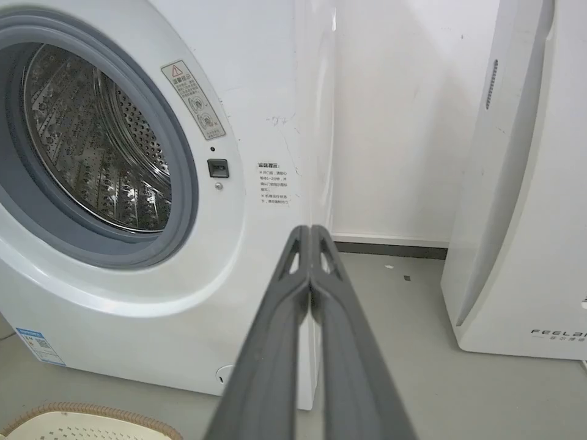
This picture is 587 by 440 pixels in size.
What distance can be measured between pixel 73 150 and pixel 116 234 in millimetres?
192

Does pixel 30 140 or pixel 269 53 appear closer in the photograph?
pixel 269 53

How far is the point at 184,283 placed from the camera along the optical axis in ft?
1.504

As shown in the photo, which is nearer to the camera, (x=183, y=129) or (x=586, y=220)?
(x=183, y=129)

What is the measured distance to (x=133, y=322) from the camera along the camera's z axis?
500 mm

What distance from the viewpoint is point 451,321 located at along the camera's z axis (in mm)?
676

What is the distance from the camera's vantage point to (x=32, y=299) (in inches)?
20.96

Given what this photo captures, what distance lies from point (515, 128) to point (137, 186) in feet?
2.473

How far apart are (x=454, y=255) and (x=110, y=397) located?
2.614 feet

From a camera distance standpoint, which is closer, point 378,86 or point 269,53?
point 269,53

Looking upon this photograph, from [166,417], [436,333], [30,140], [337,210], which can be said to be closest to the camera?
[30,140]

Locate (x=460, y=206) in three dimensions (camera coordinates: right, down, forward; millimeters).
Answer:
(368, -31, 649)

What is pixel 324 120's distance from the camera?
0.523 m

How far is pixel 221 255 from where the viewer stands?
1.363 feet

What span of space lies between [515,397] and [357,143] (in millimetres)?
653

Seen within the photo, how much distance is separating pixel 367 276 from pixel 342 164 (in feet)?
1.102

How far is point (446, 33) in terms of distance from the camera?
637 mm

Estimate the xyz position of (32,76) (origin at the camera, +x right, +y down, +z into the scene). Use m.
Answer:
(-0.394, -0.216, 0.449)

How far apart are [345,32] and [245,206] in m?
0.558

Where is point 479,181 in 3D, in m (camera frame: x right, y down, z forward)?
(0.346, -0.071, 0.544)

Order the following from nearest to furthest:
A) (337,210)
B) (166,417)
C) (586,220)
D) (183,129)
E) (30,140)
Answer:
(183,129)
(586,220)
(30,140)
(166,417)
(337,210)

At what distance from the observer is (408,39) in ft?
2.155

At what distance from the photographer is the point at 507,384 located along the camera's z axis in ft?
1.915
